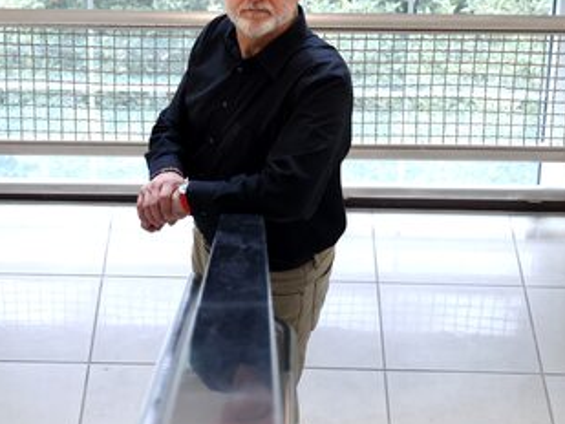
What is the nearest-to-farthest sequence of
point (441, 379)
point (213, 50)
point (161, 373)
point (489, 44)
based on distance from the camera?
1. point (161, 373)
2. point (213, 50)
3. point (441, 379)
4. point (489, 44)

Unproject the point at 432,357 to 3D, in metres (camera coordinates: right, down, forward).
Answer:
(0.40, 0.39, 4.05)

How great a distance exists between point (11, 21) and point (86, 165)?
573mm

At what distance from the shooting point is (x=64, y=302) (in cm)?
430

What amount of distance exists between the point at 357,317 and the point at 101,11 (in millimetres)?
1240

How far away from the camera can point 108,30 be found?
4.65 m

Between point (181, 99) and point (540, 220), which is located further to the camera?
point (540, 220)

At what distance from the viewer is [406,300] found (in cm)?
433

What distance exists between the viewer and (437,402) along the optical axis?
385 cm

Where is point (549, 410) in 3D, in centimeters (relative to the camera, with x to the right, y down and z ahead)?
(67, 50, 382)

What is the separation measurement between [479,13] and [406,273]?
830 mm

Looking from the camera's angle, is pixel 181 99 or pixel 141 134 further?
pixel 141 134

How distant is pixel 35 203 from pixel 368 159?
1083 mm

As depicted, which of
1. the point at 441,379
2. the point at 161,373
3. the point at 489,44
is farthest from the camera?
the point at 489,44

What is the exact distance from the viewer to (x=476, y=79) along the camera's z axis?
475 centimetres

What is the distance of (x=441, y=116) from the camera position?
4793mm

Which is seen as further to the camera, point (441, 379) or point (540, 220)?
point (540, 220)

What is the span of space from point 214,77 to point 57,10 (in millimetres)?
1904

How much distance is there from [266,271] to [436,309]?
2173mm

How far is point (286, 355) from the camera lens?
255cm

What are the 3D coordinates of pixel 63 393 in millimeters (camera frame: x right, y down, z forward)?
(-557, 462, 3861)

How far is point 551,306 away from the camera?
4323 millimetres

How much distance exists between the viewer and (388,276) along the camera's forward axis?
4.46m
